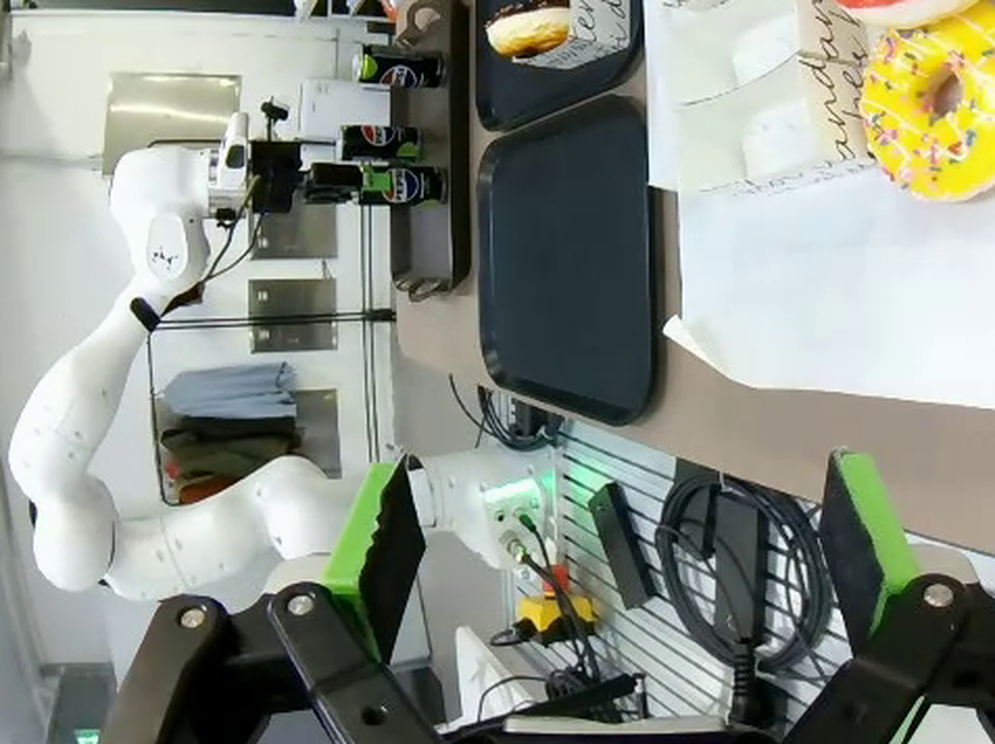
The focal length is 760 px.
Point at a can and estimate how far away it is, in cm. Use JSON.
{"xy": [359, 140], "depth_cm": 100.5}
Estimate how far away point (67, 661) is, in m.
2.991
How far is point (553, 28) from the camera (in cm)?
54.9
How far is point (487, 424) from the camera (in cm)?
112.5
